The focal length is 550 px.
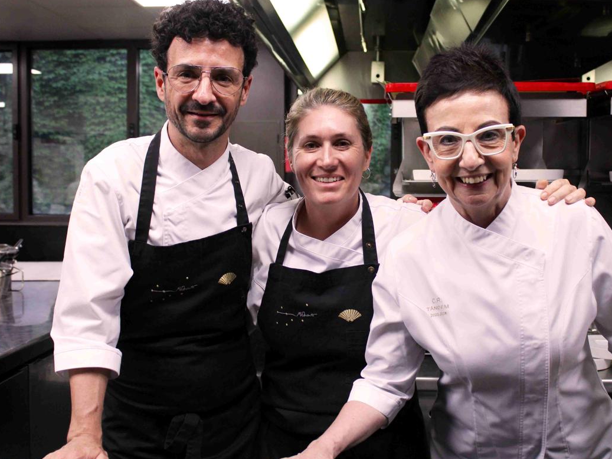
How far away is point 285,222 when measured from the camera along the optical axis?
1.47 meters

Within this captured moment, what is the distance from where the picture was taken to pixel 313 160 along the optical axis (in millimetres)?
1358

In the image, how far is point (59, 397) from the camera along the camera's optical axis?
7.03ft

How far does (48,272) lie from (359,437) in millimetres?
3546

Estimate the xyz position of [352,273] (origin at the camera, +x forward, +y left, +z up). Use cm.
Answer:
(136, -11, -11)

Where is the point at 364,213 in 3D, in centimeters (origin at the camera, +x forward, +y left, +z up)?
(144, -15, 4)

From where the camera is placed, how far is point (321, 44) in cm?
294

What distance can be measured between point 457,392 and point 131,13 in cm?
351

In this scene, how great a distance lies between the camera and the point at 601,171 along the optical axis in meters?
2.20

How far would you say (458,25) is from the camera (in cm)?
205

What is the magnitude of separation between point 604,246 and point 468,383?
0.38m

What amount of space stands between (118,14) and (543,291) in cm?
359

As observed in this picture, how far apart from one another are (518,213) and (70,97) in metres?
4.41

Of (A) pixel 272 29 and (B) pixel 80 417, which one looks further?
(A) pixel 272 29

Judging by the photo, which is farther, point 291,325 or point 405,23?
point 405,23

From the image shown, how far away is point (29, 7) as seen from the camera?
3.64m

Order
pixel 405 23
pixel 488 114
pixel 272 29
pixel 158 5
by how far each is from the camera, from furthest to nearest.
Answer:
pixel 158 5 → pixel 405 23 → pixel 272 29 → pixel 488 114

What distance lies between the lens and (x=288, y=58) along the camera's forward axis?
2153 mm

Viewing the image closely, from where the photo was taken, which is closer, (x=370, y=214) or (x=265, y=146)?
(x=370, y=214)

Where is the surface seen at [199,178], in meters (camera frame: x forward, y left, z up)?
(1.42, 0.27, 0.13)

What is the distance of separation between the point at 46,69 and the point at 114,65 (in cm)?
57

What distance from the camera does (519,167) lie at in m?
2.19

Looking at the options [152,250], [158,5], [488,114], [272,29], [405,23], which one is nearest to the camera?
[488,114]
